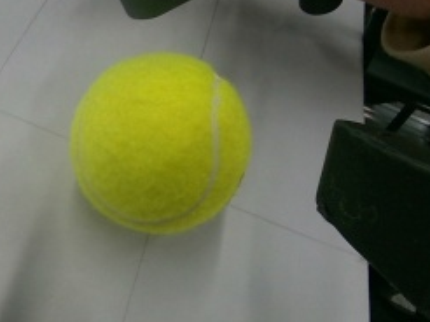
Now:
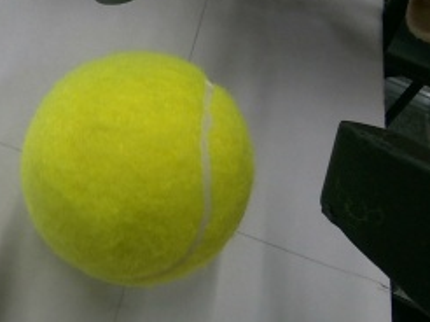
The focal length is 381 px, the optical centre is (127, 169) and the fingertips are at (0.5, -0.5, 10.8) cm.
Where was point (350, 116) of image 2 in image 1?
[341, 117]
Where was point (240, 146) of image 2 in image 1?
[240, 121]
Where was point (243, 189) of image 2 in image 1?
[244, 152]
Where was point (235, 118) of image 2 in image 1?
[236, 100]
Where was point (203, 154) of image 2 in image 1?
[213, 123]
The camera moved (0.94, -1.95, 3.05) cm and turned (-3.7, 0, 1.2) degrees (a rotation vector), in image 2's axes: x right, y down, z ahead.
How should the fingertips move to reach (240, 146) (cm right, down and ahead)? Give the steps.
Match in image 1: (240, 121)
Lens distortion: small
Without the rotation = (240, 121) rotated by (3.7, 0, -1.2) degrees = (240, 93)
Disparity in y = 93 - 146 = -53 px
Pixels from centre = 93 - 169 = -76 px
Depth = (focal length · move down - pixels from centre · move ahead) / disparity = (381 · (-1.95) - (-76) · 3.05) / (-53) = (-742.95 - (-231.8)) / (-53) = -511.15 / (-53) = 9.6 cm
Right of the camera = (x - centre x) · depth / focal length = (240 - 127) · 9.6 / 381 = 2.8 cm
Down from the camera = (y - centre y) · depth / focal length = (146 - 169) · 9.6 / 381 = -0.6 cm
Offset = (right, down, depth) - fingertips = (2.8, -0.6, 9.6) - (0.5, -0.5, 10.8) = (2.3, -0.1, -1.2) cm
Between the fingers? maybe
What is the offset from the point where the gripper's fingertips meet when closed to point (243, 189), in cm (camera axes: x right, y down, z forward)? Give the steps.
Match in image 1: (244, 152)
Lens distortion: small
Without the rotation = (244, 152) rotated by (3.7, 0, -1.2) degrees = (244, 125)
Disparity in y = 125 - 189 = -64 px
Pixels from centre = 125 - 169 = -44 px
Depth = (focal length · move down - pixels from centre · move ahead) / disparity = (381 · (-1.95) - (-44) · 3.05) / (-64) = (-742.95 - (-134.2)) / (-64) = -608.75 / (-64) = 9.5 cm
Right of the camera = (x - centre x) · depth / focal length = (243 - 127) · 9.5 / 381 = 2.9 cm
Down from the camera = (y - centre y) · depth / focal length = (189 - 169) · 9.5 / 381 = 0.5 cm
Offset = (right, down, depth) - fingertips = (2.9, 0.5, 9.5) - (0.5, -0.5, 10.8) = (2.4, 1.0, -1.3) cm
Between the fingers? maybe
